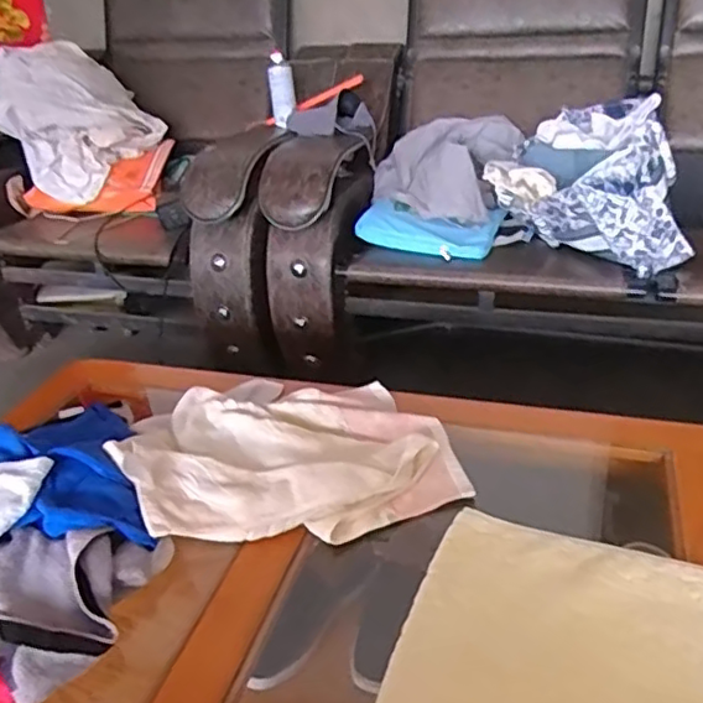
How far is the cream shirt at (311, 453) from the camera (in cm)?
78.2
